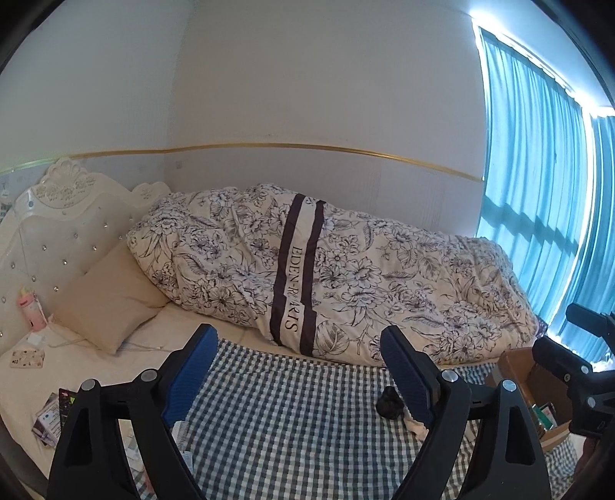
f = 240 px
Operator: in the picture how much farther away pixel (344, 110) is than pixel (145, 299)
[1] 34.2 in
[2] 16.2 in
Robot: [2]
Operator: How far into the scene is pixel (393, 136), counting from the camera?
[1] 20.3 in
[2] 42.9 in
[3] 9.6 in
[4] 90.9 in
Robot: [2]
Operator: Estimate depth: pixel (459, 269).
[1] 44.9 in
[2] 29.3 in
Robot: [2]
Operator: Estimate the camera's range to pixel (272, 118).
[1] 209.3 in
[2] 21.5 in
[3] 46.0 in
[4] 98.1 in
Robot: [3]
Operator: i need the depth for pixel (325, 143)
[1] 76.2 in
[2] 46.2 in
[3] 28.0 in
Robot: [2]
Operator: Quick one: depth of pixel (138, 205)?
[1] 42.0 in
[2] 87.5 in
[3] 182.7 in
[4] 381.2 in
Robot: [1]
